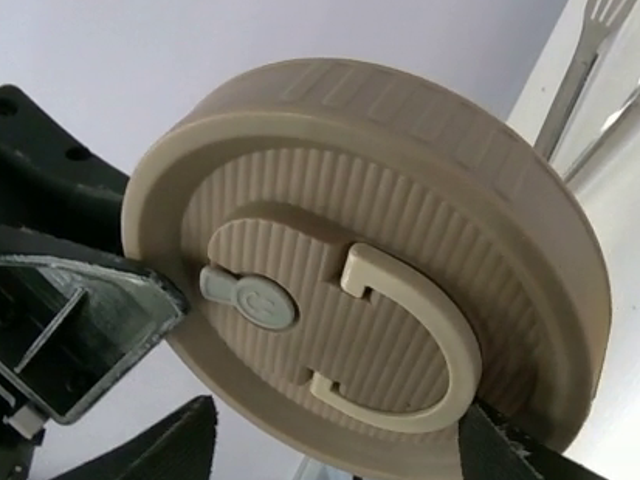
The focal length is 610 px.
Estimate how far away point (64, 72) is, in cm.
56.1
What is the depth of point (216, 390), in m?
0.169
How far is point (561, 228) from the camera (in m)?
0.109
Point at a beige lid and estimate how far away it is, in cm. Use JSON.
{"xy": [381, 259], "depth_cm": 12.0}
